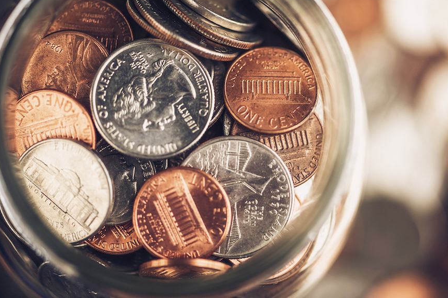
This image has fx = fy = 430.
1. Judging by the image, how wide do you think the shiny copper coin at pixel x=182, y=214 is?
about 1.9 centimetres
